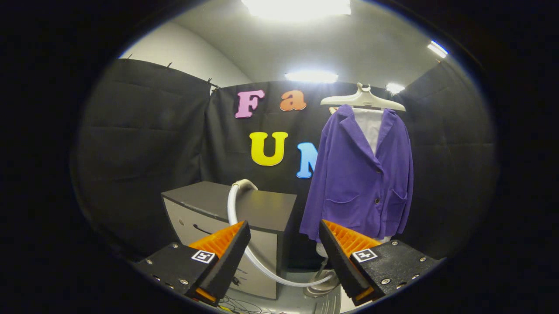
### Looking at this photo, what's the depth of the grey cabinet seen at (227, 218) in cm? Just the number.
35.9

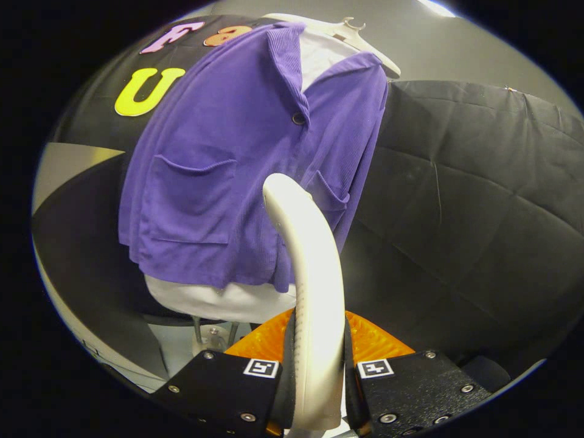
### Looking at this photo, what's the depth of the garment steamer seen at (309, 286) in cm? Just the number.
11.0

